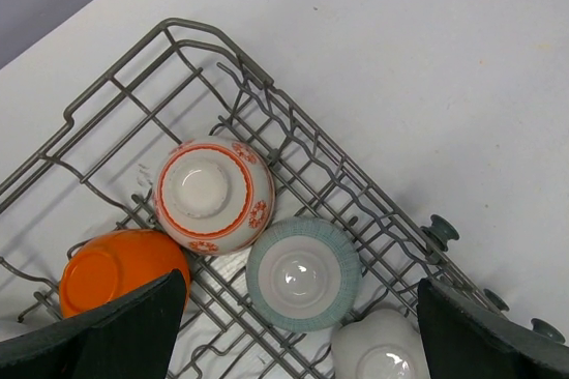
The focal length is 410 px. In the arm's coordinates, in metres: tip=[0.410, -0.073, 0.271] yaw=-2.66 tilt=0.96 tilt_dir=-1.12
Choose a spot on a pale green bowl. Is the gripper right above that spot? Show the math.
Pale green bowl: at (302, 273)
Spot straight below the gripper: (299, 275)
Gap right in the image ≈ 0.002 m
Gap up in the image ≈ 0.001 m
Image right, in the arm's axes = (cos(yaw), sin(yaw)) = (cos(-2.66), sin(-2.66)) = (-0.886, -0.463)
Image up, in the arm's axes = (-sin(yaw), cos(yaw)) = (0.463, -0.886)
Move = gap right × image right + gap up × image up = 0.002 × (-0.886, -0.463) + 0.001 × (0.463, -0.886) = (-0.001, -0.002) m
Target = tip + move = (0.410, -0.073) + (-0.001, -0.002) = (0.409, -0.075) m
Length of the move = √((-0.001)² + (-0.002)²) = 0.002 m
Lined up (within 0.02 m)? 0.002 < 0.02, so yes
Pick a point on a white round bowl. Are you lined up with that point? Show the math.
White round bowl: at (380, 359)
Spot straight below the gripper: (299, 275)
Gap right in the image ≈ 0.072 m
Gap up in the image ≈ -0.074 m
Image right, in the arm's axes = (cos(yaw), sin(yaw)) = (cos(-2.66), sin(-2.66)) = (-0.886, -0.463)
Image up, in the arm's axes = (-sin(yaw), cos(yaw)) = (0.463, -0.886)
Move = gap right × image right + gap up × image up = 0.072 × (-0.886, -0.463) + (-0.074) × (0.463, -0.886) = (-0.098, 0.032) m
Target = tip + move = (0.410, -0.073) + (-0.098, 0.032) = (0.312, -0.041) m
Length of the move = √((-0.098)² + 0.032²) = 0.103 m
Lined up (within 0.02 m)? 0.103 ≥ 0.02, so no
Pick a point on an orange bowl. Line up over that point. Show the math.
Orange bowl: at (116, 277)
Spot straight below the gripper: (299, 275)
Gap right in the image ≈ -0.145 m
Gap up in the image ≈ -0.003 m
Image right, in the arm's axes = (cos(yaw), sin(yaw)) = (cos(-2.66), sin(-2.66)) = (-0.886, -0.463)
Image up, in the arm's axes = (-sin(yaw), cos(yaw)) = (0.463, -0.886)
Move = gap right × image right + gap up × image up = -0.145 × (-0.886, -0.463) + (-0.003) × (0.463, -0.886) = (0.127, 0.070) m
Target = tip + move = (0.410, -0.073) + (0.127, 0.070) = (0.537, -0.003) m
Length of the move = √(0.127² + 0.070²) = 0.145 m
Lined up already (within 0.02 m)? 0.145 ≥ 0.02, so no
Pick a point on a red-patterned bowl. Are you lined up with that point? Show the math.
Red-patterned bowl: at (212, 194)
Spot straight below the gripper: (299, 275)
Gap right in the image ≈ -0.072 m
Gap up in the image ≈ 0.065 m
Image right, in the arm's axes = (cos(yaw), sin(yaw)) = (cos(-2.66), sin(-2.66)) = (-0.886, -0.463)
Image up, in the arm's axes = (-sin(yaw), cos(yaw)) = (0.463, -0.886)
Move = gap right × image right + gap up × image up = -0.072 × (-0.886, -0.463) + 0.065 × (0.463, -0.886) = (0.094, -0.024) m
Target = tip + move = (0.410, -0.073) + (0.094, -0.024) = (0.504, -0.097) m
Length of the move = √(0.094² + (-0.024)²) = 0.097 m
Lined up (within 0.02 m)? 0.097 ≥ 0.02, so no
